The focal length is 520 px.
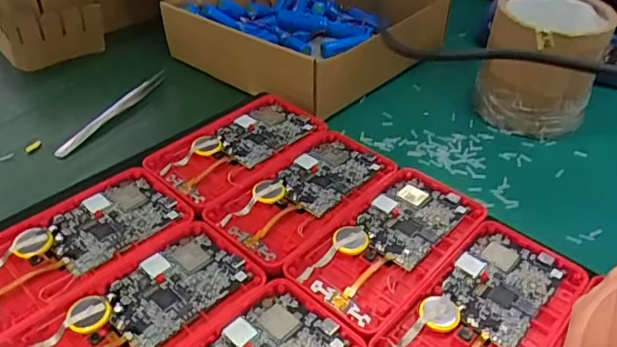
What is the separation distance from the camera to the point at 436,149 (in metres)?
0.399

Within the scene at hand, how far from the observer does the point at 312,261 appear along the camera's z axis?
0.930 ft

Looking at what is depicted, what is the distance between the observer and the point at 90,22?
19.56 inches

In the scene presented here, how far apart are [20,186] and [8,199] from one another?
18 mm

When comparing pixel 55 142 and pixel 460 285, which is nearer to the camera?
pixel 460 285

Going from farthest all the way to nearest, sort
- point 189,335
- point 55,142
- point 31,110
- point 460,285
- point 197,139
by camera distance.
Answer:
point 31,110 > point 55,142 > point 197,139 > point 460,285 > point 189,335

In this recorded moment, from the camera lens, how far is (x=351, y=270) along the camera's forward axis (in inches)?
11.29

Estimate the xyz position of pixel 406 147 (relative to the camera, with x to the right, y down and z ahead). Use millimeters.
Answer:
(75, -20, 402)

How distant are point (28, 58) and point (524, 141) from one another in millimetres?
444

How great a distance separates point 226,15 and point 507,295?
391mm

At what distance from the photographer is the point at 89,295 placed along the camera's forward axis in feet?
0.847

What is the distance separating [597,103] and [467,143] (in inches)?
3.92

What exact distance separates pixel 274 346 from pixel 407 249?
0.094 m

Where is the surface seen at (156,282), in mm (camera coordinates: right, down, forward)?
(-79, 56, 269)

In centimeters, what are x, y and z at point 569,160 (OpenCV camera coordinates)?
(19.8, -1.0, 39.6)

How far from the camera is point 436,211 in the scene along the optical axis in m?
0.317

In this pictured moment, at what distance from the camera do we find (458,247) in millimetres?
292

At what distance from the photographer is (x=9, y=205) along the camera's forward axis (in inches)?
13.10

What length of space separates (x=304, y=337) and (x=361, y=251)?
0.063 meters

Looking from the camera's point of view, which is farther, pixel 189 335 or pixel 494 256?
pixel 494 256

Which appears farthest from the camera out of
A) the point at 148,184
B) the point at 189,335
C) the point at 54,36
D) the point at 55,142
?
the point at 54,36

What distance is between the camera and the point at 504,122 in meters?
0.420

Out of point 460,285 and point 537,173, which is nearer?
point 460,285
